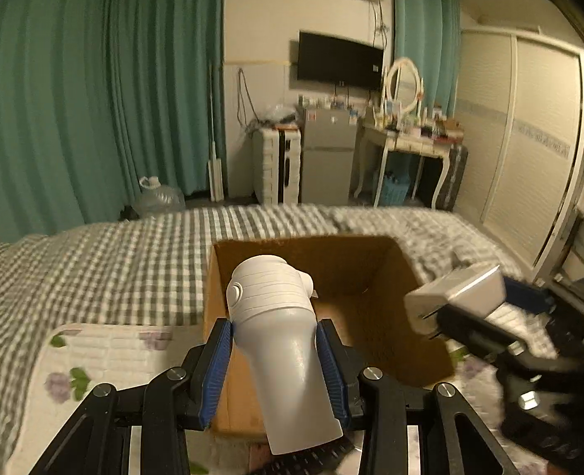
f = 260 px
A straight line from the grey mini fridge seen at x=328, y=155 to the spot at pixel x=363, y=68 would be 89.0 centimetres long.
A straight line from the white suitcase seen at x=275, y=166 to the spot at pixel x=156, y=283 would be 148.0 centimetres long.
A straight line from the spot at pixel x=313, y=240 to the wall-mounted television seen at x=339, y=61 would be 203.1 centimetres long.
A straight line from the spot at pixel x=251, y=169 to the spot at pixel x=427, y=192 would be 168.4 centimetres long.
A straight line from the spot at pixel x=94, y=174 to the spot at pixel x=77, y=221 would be 41.6 centimetres long.
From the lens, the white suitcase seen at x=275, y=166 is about 170.0 centimetres away.
